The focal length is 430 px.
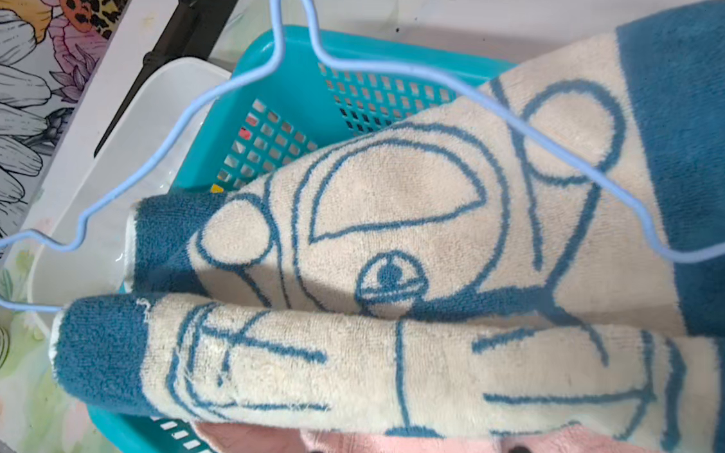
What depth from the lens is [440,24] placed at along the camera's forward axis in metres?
0.380

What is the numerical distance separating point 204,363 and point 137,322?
3.8 centimetres

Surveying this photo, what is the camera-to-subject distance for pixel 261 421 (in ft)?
0.645

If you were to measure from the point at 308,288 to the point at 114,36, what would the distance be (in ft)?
1.674

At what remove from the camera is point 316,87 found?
12.77 inches

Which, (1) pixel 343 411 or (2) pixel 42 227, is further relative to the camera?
(2) pixel 42 227

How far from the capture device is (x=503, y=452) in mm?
217

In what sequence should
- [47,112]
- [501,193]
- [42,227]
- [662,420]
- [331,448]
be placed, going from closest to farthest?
[662,420] < [501,193] < [331,448] < [42,227] < [47,112]

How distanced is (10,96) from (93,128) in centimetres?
12.8

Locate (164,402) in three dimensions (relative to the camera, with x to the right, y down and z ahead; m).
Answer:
(-0.086, 0.073, 0.207)

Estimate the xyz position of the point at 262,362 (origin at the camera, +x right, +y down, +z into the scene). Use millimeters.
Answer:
(-41, 54, 192)

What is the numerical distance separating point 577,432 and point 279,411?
159 millimetres

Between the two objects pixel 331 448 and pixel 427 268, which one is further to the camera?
pixel 331 448

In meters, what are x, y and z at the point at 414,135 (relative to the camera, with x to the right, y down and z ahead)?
(0.029, -0.045, 0.226)

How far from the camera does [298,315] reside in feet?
0.640

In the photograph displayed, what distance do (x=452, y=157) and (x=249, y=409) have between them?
143 millimetres

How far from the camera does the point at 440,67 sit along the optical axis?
23.7cm

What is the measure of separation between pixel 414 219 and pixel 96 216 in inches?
13.37

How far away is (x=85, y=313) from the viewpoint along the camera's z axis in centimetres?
21.9

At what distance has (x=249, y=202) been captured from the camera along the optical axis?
0.846 feet

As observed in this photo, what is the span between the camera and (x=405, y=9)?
1.319 ft

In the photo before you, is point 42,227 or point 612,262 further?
point 42,227

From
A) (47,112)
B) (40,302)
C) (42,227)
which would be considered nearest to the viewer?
(40,302)
